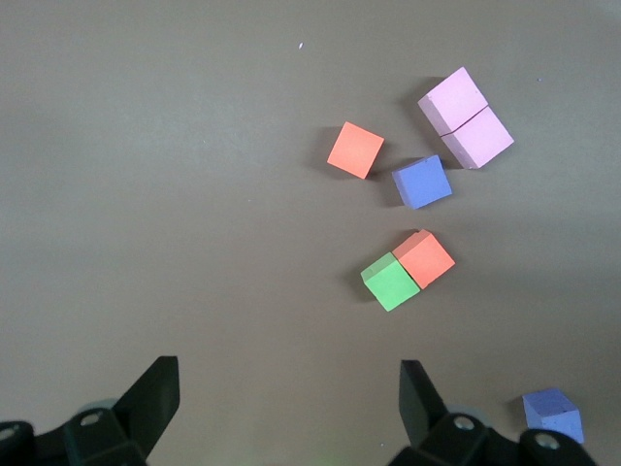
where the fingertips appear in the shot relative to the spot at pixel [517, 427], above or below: above
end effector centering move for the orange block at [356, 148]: right 7.0 centimetres, then up 15.5 centimetres
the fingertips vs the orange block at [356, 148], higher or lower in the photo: lower
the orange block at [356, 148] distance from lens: 53.0 centimetres
